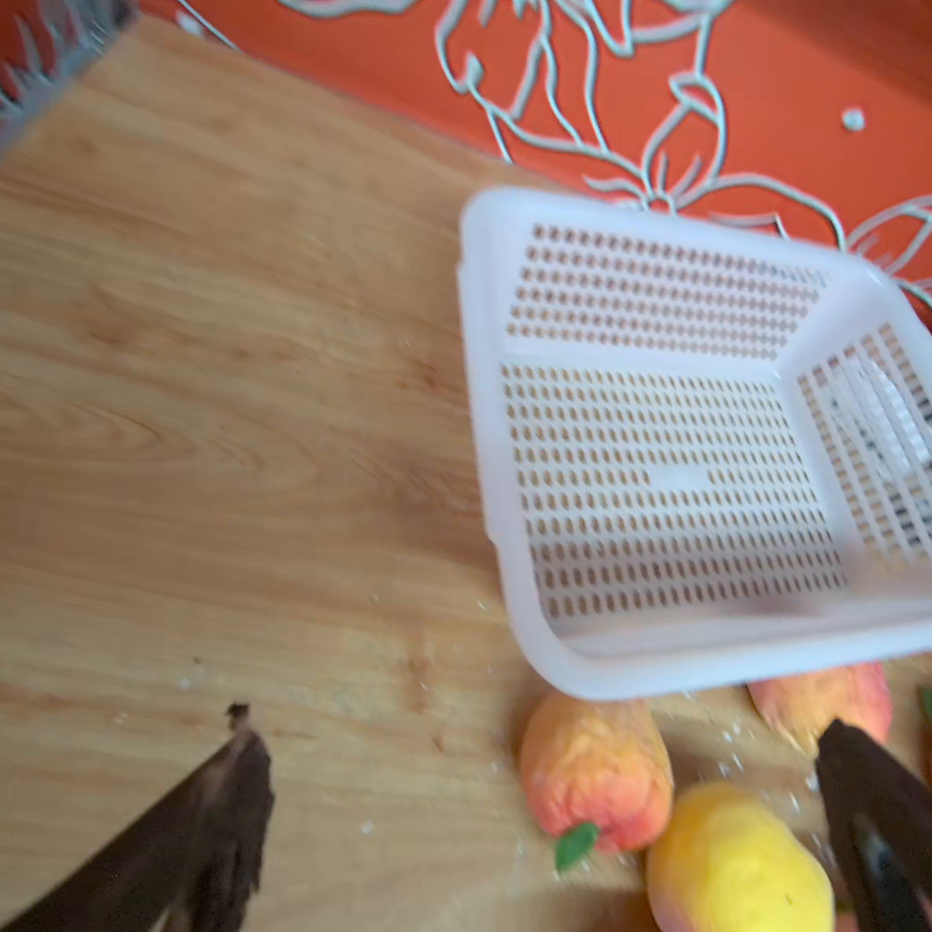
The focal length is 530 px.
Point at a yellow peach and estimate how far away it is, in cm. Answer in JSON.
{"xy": [735, 868], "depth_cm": 22.8}
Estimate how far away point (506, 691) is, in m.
0.29
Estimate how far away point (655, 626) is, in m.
0.33
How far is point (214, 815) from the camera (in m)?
0.08
